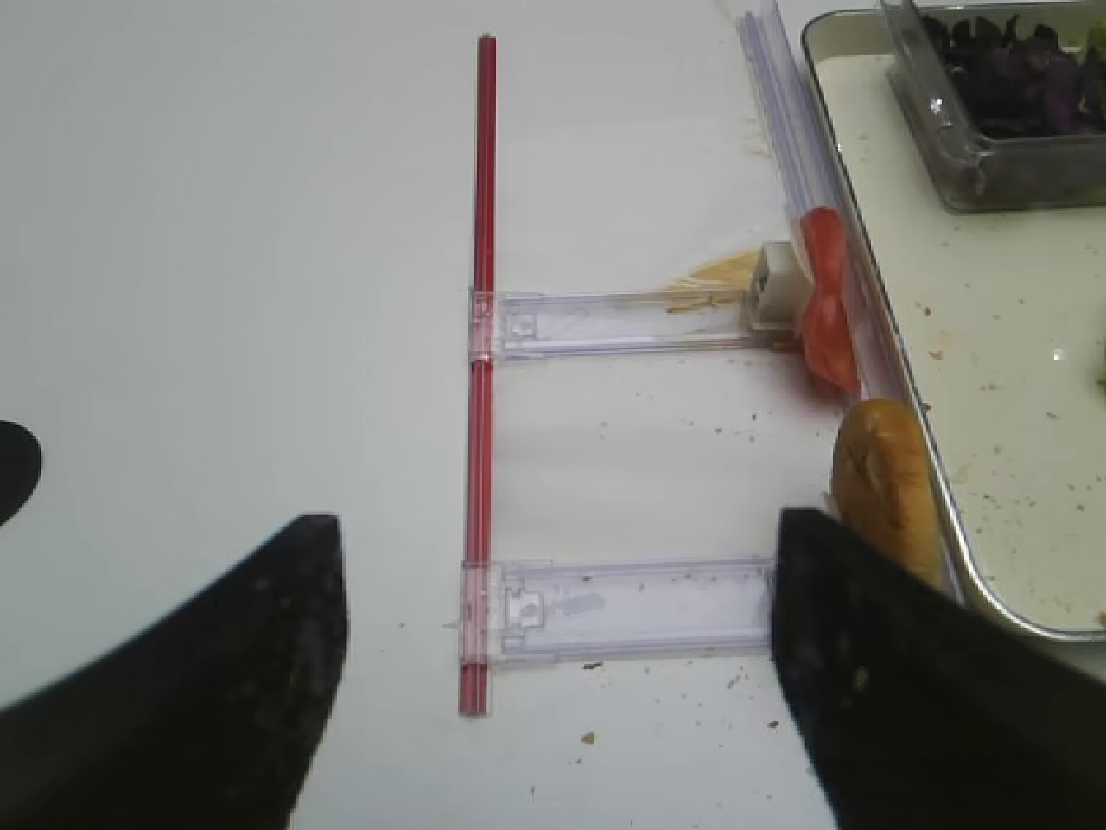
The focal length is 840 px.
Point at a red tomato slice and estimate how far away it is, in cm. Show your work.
Pixel: (826, 344)
Edge pixels: (816, 208), (832, 383)
Size in pixels = sqrt((832 - 816)^2 + (383 - 208)^2) = 176 px
Actual size ≈ 8.0 cm
Depth = focal length * actual size / size in pixels = 840 * 8.0 / 176 = 38.2 cm
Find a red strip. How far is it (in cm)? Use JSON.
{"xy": [477, 535], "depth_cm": 35.2}
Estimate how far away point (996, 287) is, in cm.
41.1
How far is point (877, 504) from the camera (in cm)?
27.1
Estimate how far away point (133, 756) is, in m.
0.064
